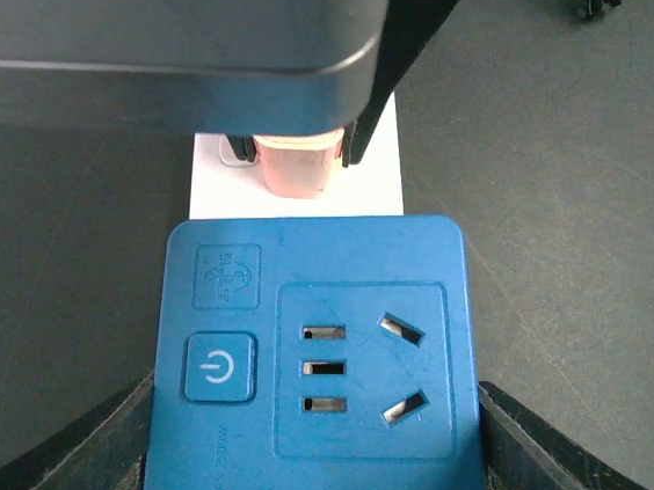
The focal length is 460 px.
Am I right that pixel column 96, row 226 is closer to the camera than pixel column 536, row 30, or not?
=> yes
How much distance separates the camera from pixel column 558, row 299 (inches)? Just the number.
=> 7.4
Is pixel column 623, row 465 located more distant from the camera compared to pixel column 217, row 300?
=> yes
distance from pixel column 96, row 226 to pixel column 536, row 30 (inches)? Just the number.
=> 8.9
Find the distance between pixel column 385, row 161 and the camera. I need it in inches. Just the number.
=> 6.8
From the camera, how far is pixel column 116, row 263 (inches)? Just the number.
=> 7.4
